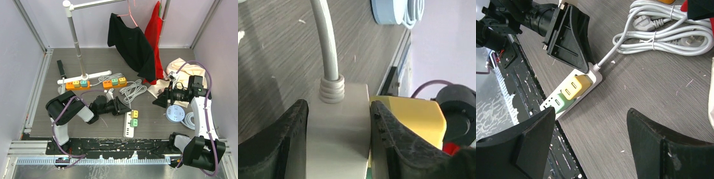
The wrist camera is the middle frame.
> How far is the surface at column 369, row 27 from where the picture was taken?
around 353 mm
> For this image, determine the depth of the white power strip @ column 337, row 142.
around 127 mm
> For this image, determine the depth of the surface at column 405, row 149.
around 83 mm
> Tell me the distance between the surface at column 405, row 149 and the white power strip @ column 337, row 142.
around 50 mm
